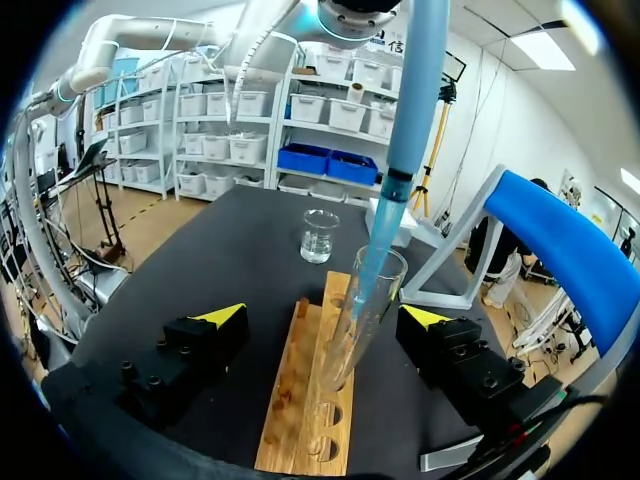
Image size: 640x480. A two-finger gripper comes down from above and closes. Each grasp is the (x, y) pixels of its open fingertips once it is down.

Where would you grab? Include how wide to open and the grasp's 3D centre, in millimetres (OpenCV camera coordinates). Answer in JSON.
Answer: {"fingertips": [[296, 228], [341, 236]], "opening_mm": 85, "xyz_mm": [-10, -3, 387]}

